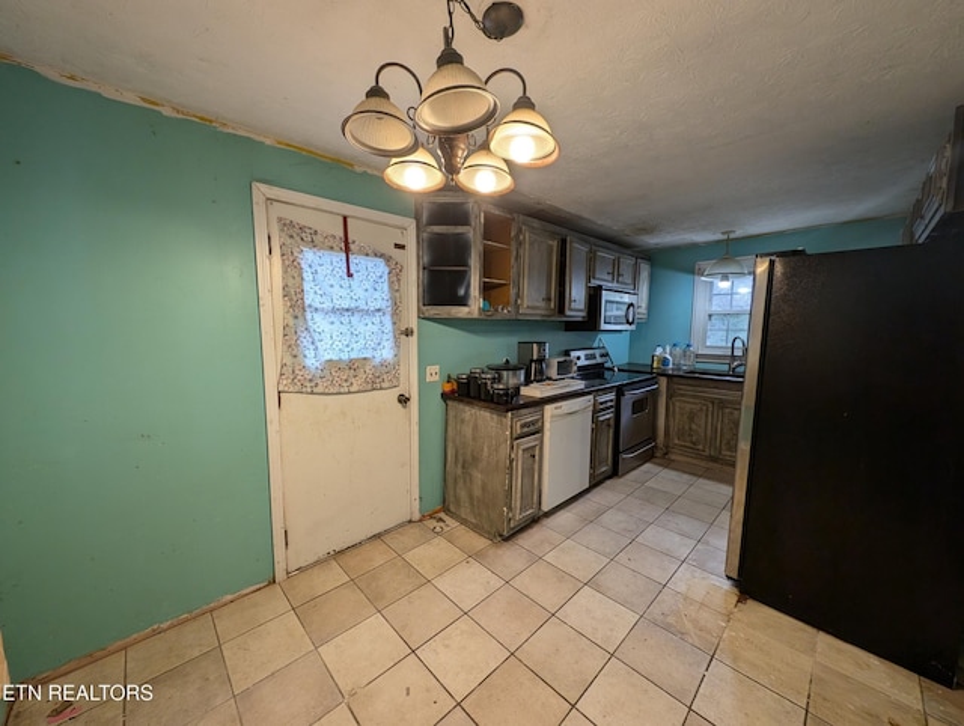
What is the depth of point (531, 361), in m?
3.215
